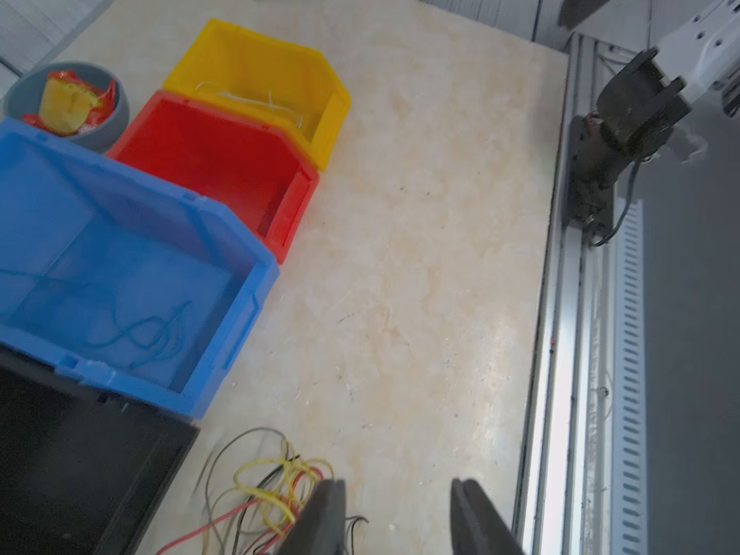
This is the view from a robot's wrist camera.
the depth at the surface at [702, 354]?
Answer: 40.0 cm.
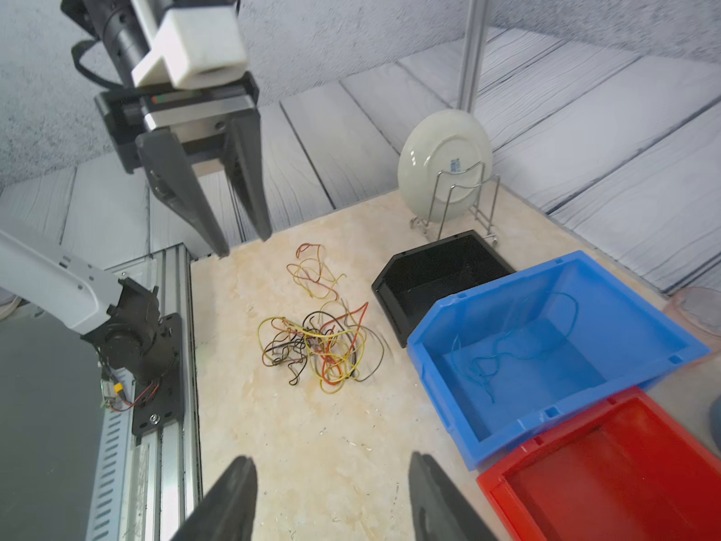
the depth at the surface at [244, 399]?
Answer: 41.8 cm.
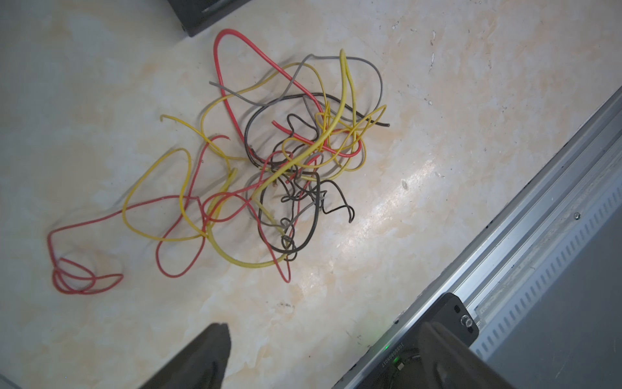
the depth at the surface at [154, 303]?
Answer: 18.6 cm.
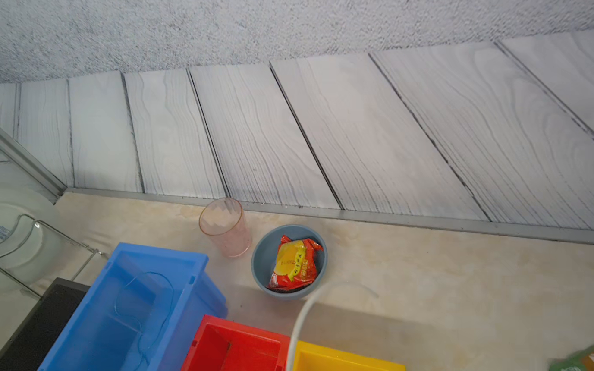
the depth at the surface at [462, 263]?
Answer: 41.4 cm.
